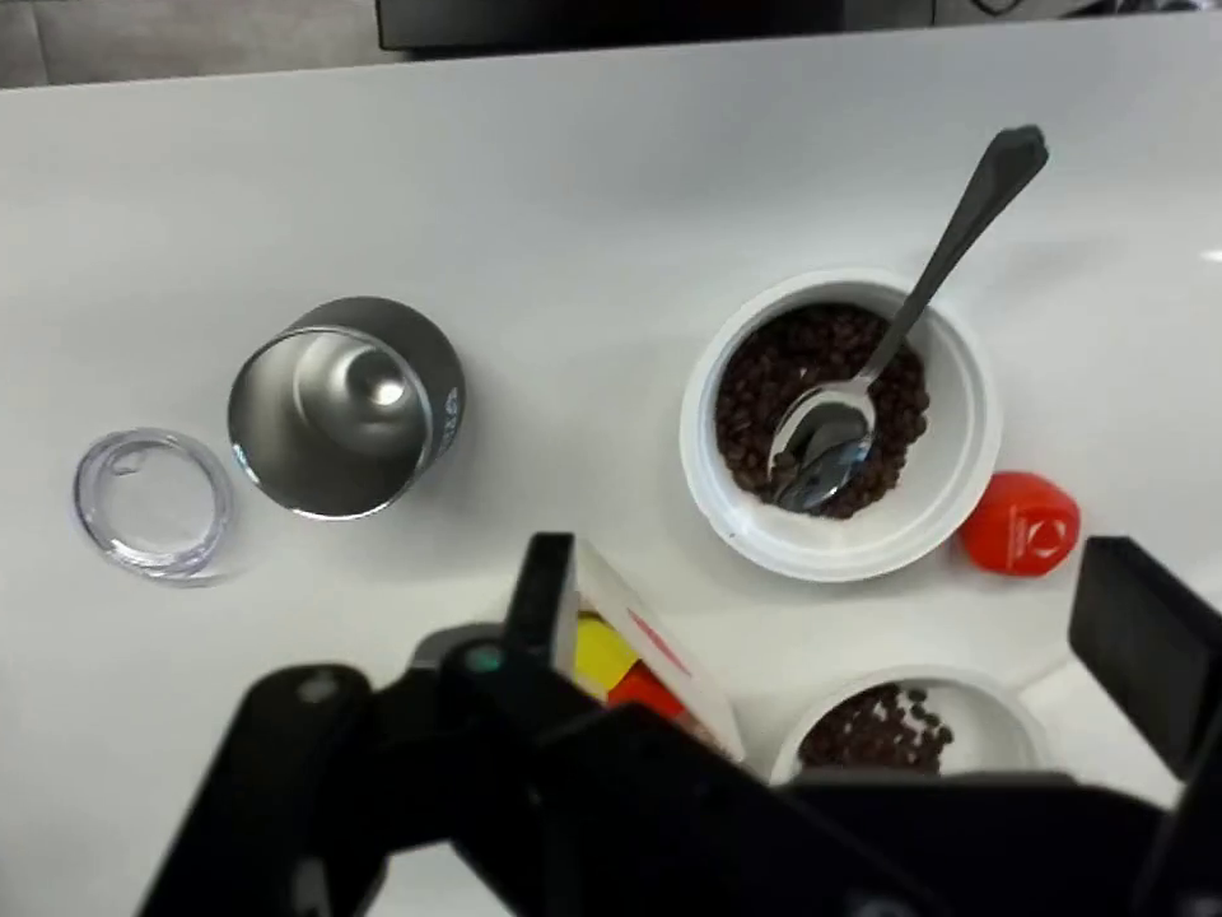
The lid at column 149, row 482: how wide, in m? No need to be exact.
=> The lid at column 149, row 482: about 0.08 m.
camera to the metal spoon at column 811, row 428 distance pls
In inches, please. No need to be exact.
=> Somewhere near 18 in.
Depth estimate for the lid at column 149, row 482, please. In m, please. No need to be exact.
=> The camera is 0.49 m from the lid at column 149, row 482.
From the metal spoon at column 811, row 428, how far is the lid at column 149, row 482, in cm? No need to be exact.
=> ~34 cm
